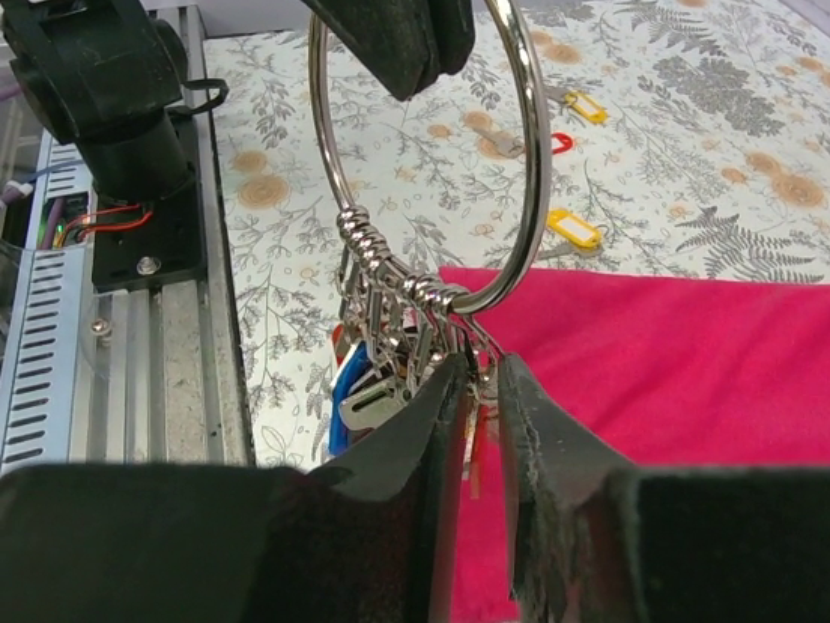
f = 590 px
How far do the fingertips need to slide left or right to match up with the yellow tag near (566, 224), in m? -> Maybe 0.06 meters to the right.
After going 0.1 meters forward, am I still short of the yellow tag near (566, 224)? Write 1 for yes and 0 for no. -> 1
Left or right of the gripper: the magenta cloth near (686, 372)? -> The magenta cloth near (686, 372)? right.
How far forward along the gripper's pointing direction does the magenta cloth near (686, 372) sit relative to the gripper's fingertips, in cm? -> 11 centimeters in the pointing direction.
